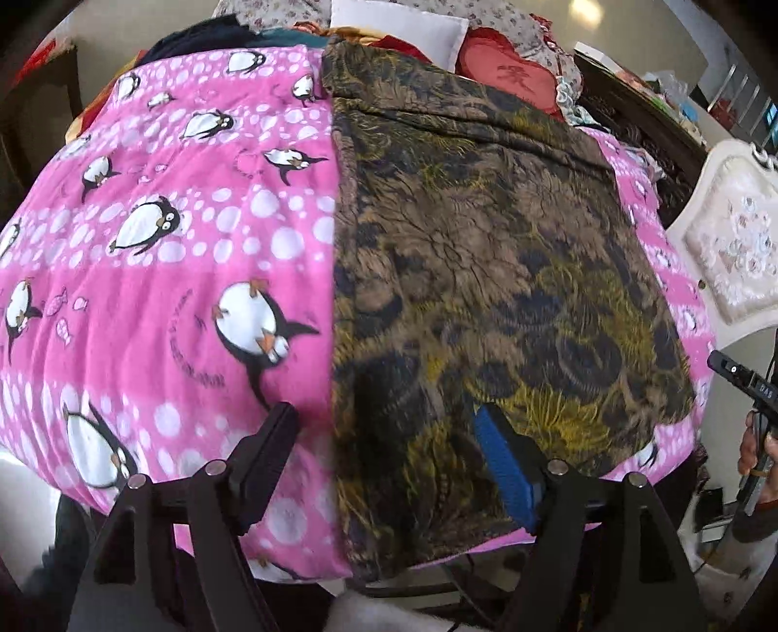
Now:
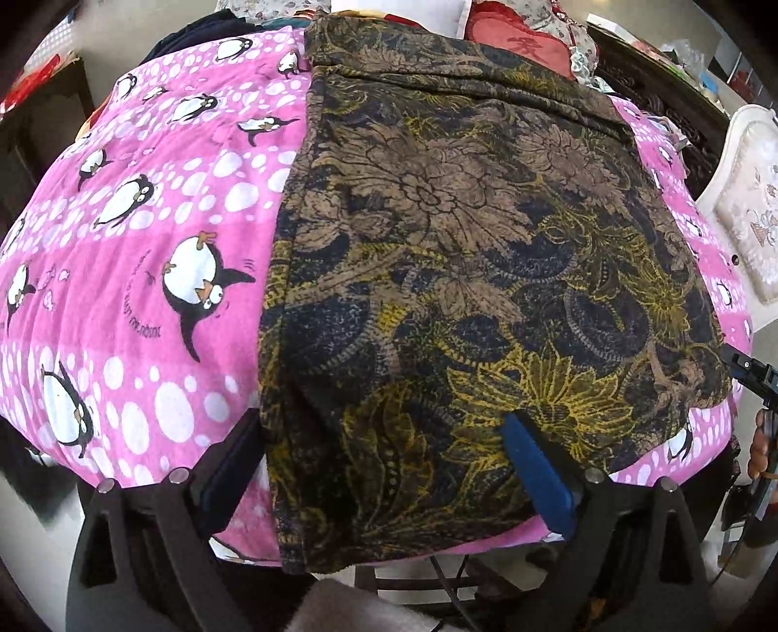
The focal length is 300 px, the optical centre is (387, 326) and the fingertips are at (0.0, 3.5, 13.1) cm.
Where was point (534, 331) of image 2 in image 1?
[534, 371]
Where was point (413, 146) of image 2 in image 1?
[430, 196]
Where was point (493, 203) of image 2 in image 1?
[500, 256]
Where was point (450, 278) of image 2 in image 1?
[472, 330]
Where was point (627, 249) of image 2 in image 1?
[606, 293]
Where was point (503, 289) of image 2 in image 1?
[510, 336]
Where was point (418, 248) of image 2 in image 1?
[450, 305]
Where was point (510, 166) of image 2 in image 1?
[510, 216]
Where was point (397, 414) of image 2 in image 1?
[442, 444]
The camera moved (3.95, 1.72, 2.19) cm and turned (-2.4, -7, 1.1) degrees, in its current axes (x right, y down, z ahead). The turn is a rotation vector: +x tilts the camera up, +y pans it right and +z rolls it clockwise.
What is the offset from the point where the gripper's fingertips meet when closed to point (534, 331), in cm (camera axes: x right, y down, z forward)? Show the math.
In image 1: (534, 371)
Lens distortion: too large to triangulate
Estimated depth ≈ 13.7 cm
Right of the camera ≈ 7.4 cm
Down from the camera ≈ 0.2 cm
Offset = (right, down, depth) − fingertips = (7.4, 0.2, 13.7) − (0.0, 3.5, 13.1) = (7.4, -3.3, 0.6) cm
Between the fingers? no
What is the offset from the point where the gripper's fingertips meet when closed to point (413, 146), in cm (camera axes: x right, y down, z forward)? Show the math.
In image 1: (430, 196)
Lens distortion: significant, but it mostly cancels in the depth
Corrected for the turn = (430, 196) rotated by (2.4, 7, -1.1) degrees = (467, 176)
Disparity in x = 467 − 413 = 54 px
Pixels from centre = 467 − 387 = 80 px
Depth = (focal length × move right − pixels from centre × move ahead) / disparity = (300 × 3.95 − 80 × 2.19) / 54 = (1185 − 175.2) / 54 = 1009.8 / 54 = 18.7 cm
Right of the camera ≈ 1.9 cm
Down from the camera ≈ -12.9 cm
Offset = (right, down, depth) − fingertips = (1.9, -12.9, 18.7) − (0.0, 3.5, 13.1) = (1.9, -16.4, 5.6) cm
Between the fingers? no
